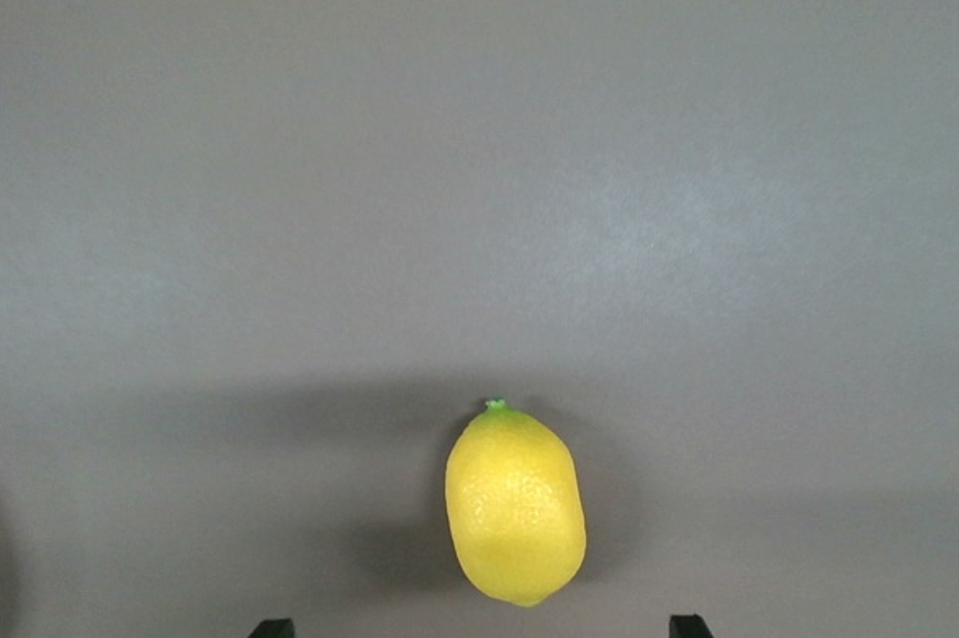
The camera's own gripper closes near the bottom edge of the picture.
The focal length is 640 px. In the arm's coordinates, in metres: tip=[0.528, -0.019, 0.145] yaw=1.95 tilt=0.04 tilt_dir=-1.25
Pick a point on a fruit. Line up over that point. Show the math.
Fruit: at (517, 506)
Where the gripper would land: (506, 519)
Offset right in the picture ≈ 0.005 m
Offset up in the picture ≈ 0.004 m
Picture right, in the arm's axes = (cos(yaw), sin(yaw)) = (cos(1.95), sin(1.95)) = (-0.370, 0.929)
Picture up, in the arm's axes = (-sin(yaw), cos(yaw)) = (-0.929, -0.370)
Move = offset right × picture right + offset up × picture up = 0.005 × (-0.370, 0.929) + 0.004 × (-0.929, -0.370) = (-0.006, 0.003) m
New position = tip + move = (0.528, -0.019) + (-0.006, 0.003) = (0.522, -0.016) m
Length of the move = √((-0.006)² + 0.003²) = 0.007 m
Lined up before moving (within 0.02 m)? 0.007 < 0.02, so yes
